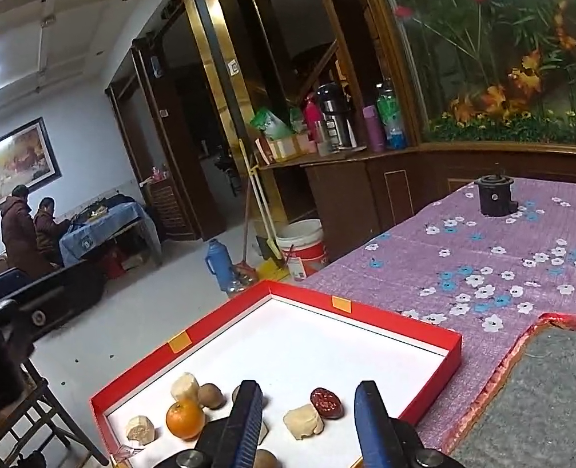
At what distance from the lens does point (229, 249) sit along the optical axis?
339.5cm

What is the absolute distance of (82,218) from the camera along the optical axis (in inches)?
143.25

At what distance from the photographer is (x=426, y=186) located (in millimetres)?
1582

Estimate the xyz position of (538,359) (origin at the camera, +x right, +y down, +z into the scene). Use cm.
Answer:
(20.9, 9.3, 22.5)

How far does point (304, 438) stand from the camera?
22.8cm

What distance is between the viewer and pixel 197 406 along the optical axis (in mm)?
258

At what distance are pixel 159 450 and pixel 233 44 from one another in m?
2.320

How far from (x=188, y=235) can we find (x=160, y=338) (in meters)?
2.257

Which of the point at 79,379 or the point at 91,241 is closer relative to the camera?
the point at 79,379

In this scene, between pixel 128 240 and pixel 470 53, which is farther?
pixel 128 240

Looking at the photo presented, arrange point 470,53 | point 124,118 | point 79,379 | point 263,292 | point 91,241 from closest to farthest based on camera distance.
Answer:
point 263,292 → point 470,53 → point 79,379 → point 91,241 → point 124,118

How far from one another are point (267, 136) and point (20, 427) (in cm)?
222.7

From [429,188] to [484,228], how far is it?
45.04 inches

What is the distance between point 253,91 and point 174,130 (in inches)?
74.99

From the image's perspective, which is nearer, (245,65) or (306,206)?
(245,65)

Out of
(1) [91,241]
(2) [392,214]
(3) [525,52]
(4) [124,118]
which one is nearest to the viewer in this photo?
(3) [525,52]

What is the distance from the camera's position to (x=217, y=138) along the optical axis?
507.5 cm

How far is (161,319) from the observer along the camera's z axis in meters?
2.390

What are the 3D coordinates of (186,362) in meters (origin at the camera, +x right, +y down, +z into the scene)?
(-0.116, 0.141, 0.366)

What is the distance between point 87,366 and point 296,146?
2.030 meters

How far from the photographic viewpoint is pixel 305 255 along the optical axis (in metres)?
2.138

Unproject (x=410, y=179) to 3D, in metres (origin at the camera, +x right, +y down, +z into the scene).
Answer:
(0.575, -0.274, 1.597)

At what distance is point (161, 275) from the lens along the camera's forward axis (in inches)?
131.18
